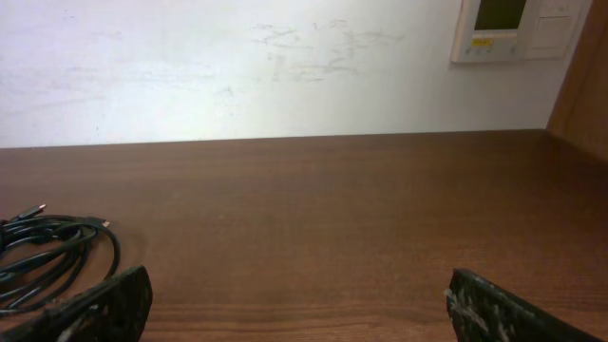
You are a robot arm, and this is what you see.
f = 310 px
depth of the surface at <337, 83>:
23.1 in
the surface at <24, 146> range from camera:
24.0 in
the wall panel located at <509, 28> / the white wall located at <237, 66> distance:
19.3 in
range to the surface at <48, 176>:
19.9 in
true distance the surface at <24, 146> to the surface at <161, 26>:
15.1 in
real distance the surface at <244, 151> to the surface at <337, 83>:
8.6 in
